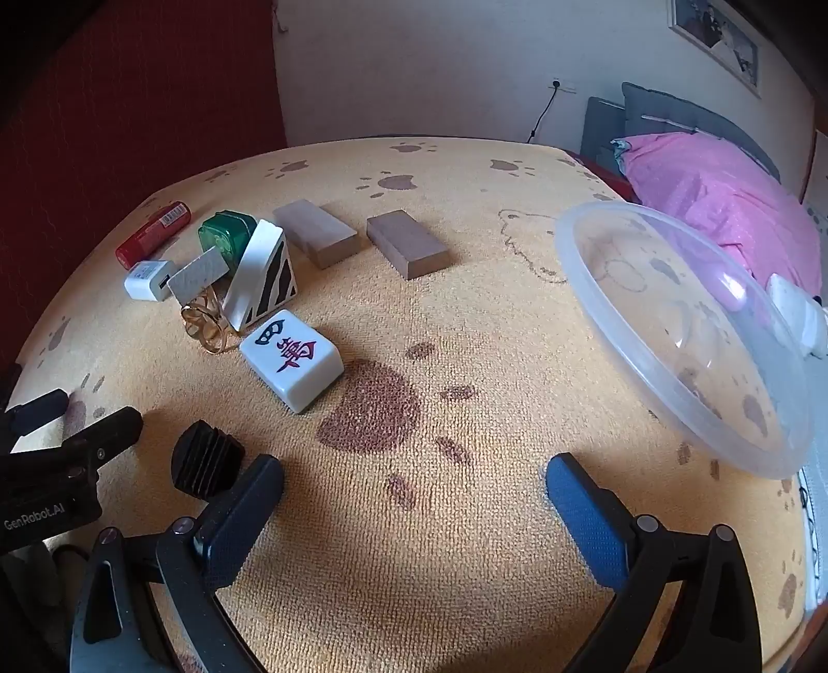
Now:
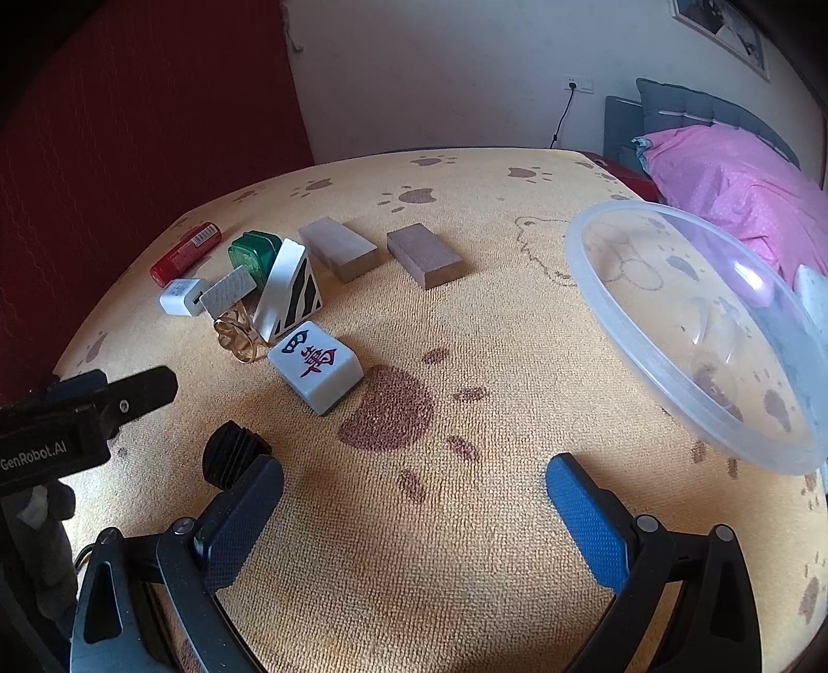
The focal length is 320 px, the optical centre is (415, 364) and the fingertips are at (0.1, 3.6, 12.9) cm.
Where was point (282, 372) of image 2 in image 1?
[256, 365]
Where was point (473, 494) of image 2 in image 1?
[465, 498]
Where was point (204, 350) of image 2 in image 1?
[170, 338]
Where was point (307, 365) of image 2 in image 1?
[283, 358]
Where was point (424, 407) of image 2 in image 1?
[410, 406]
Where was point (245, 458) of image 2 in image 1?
[218, 462]
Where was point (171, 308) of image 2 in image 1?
[135, 293]
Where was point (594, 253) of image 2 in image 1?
[581, 251]
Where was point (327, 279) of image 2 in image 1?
[302, 264]
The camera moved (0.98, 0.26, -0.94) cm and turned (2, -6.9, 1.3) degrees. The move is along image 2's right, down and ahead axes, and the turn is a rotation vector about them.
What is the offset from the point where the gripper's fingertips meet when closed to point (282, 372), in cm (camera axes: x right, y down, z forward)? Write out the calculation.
Match in image 1: (256, 365)
Lens distortion: too large to triangulate
Depth by eye: about 13.5 cm
Right of the camera: about -6.0 cm
Down from the camera: about 0.4 cm
Offset = (right, down, depth) - fingertips = (-6.0, 0.4, 13.5) - (0.1, 3.6, 12.9) = (-6.1, -3.2, 0.6) cm
Between the fingers? no
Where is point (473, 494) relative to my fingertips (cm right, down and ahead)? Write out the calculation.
Match in image 1: (465, 498)
Lens distortion: small
Without the rotation = (465, 498) rotated by (-2, 6.9, -1.3) degrees = (510, 514)
Shift in x = 510 - 473 = 37 px
Pixels from centre = 510 - 415 = 95 px
Depth = (focal length * move right - pixels from centre * move ahead) / shift = (320 * 0.98 - 95 * (-0.94)) / 37 = (313.6 - (-89.3)) / 37 = 402.9 / 37 = 10.9 cm
Right of the camera: about 2.1 cm
Down from the camera: about 4.7 cm
Offset = (right, down, depth) - fingertips = (2.1, 4.7, 10.9) - (0.1, 3.6, 12.9) = (2.0, 1.1, -2.0) cm
Between the fingers? yes
